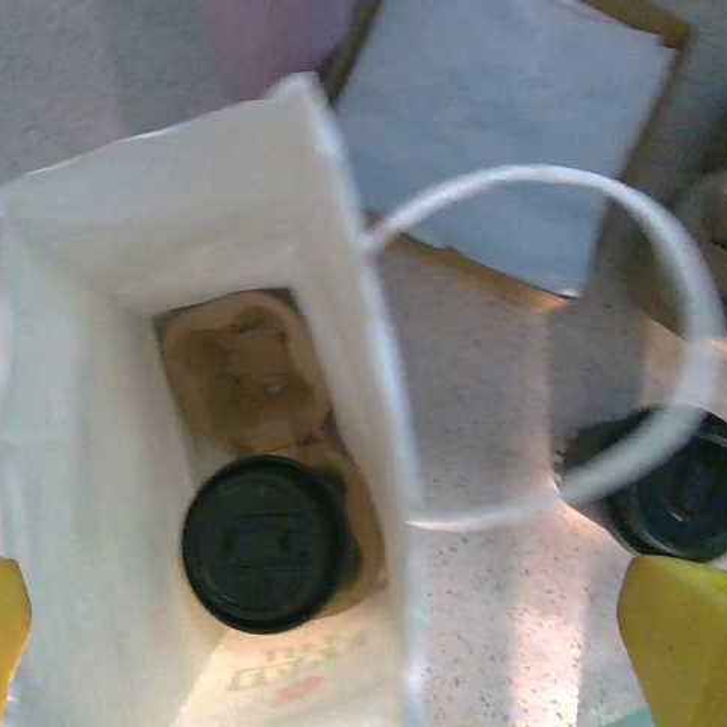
Measuring sideways from the carrier, which edge of the frame, right or left, could a ruler reach in the shortest distance? Left
Which answer, left or right, is the true side of the gripper where the carrier sits in the camera view? Left
To put the open paper bag at 71,380 at the image centre by sliding the object itself, should it move right or left? Right
